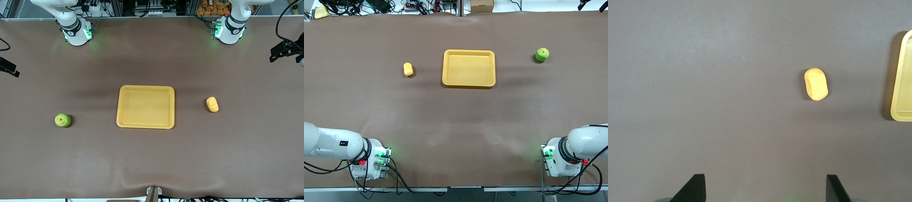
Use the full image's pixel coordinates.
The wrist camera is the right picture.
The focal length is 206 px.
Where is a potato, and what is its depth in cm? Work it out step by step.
Pixel: (817, 84)
Edges: (813, 67), (819, 100)
Apparent span = sqrt((819 - 813)^2 + (100 - 67)^2) = 34 px
Real span: about 9.2 cm
Distance = focal length * real span / apparent span = 206 * 9.2 / 34 = 55.7 cm
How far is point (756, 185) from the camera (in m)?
0.70
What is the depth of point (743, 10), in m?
0.56
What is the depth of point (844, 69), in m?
0.60
